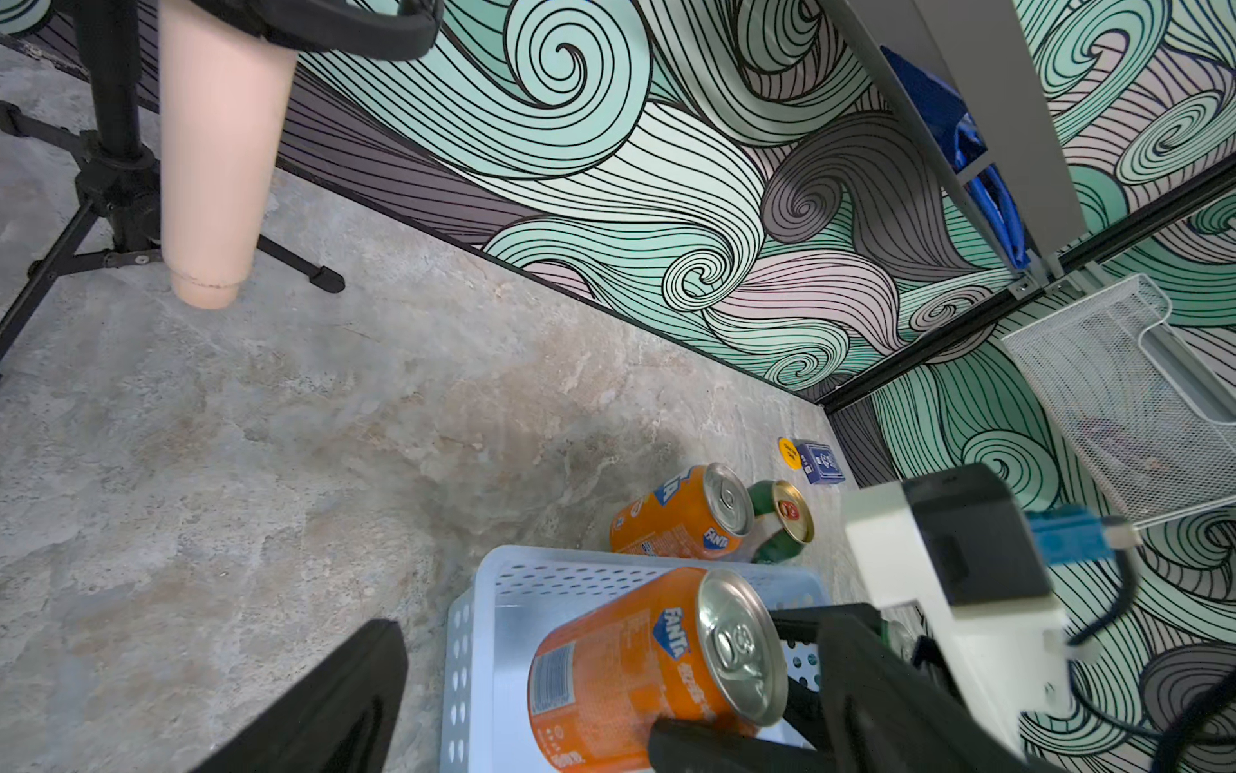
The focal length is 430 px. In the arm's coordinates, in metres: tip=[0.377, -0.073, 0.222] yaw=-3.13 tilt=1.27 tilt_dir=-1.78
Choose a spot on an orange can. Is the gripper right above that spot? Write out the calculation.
Orange can: pixel (692, 519)
Spot straight below the gripper: (374, 735)
Offset right in the picture ≈ 0.155 m
Offset up in the picture ≈ 0.119 m
Picture right, in the arm's axes = (cos(yaw), sin(yaw)) = (cos(-3.13), sin(-3.13)) = (-1.000, -0.012)
Picture up, in the arm's axes = (-sin(yaw), cos(yaw)) = (0.012, -1.000)
Move = offset right * picture right + offset up * picture up = 0.155 * (-1.000, -0.012) + 0.119 * (0.012, -1.000) = (-0.154, -0.121) m
Goal = tip + move = (0.377, -0.073) + (-0.154, -0.121) = (0.223, -0.194) m
Length of the move = sqrt((-0.154)^2 + (-0.121)^2) = 0.196 m
Lined up (within 0.02 m)? 0.196 >= 0.02, so no
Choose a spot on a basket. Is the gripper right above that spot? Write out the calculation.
Basket: pixel (534, 589)
Spot straight below the gripper: (374, 735)
Offset right in the picture ≈ 0.067 m
Offset up in the picture ≈ 0.074 m
Picture right, in the arm's axes = (cos(yaw), sin(yaw)) = (cos(-3.13), sin(-3.13)) = (-1.000, -0.012)
Picture up, in the arm's axes = (-sin(yaw), cos(yaw)) = (0.012, -1.000)
Move = offset right * picture right + offset up * picture up = 0.067 * (-1.000, -0.012) + 0.074 * (0.012, -1.000) = (-0.066, -0.075) m
Goal = tip + move = (0.377, -0.073) + (-0.066, -0.075) = (0.311, -0.148) m
Length of the move = sqrt((-0.066)^2 + (-0.075)^2) = 0.100 m
Lined up (within 0.02 m)? 0.100 >= 0.02, so no
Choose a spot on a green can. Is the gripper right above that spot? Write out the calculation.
Green can: pixel (783, 529)
Spot straight below the gripper: (374, 735)
Offset right in the picture ≈ 0.254 m
Offset up in the picture ≈ 0.136 m
Picture right, in the arm's axes = (cos(yaw), sin(yaw)) = (cos(-3.13), sin(-3.13)) = (-1.000, -0.012)
Picture up, in the arm's axes = (-sin(yaw), cos(yaw)) = (0.012, -1.000)
Move = offset right * picture right + offset up * picture up = 0.254 * (-1.000, -0.012) + 0.136 * (0.012, -1.000) = (-0.252, -0.139) m
Goal = tip + move = (0.377, -0.073) + (-0.252, -0.139) = (0.125, -0.212) m
Length of the move = sqrt((-0.252)^2 + (-0.139)^2) = 0.288 m
Lined up (within 0.02 m)? 0.288 >= 0.02, so no
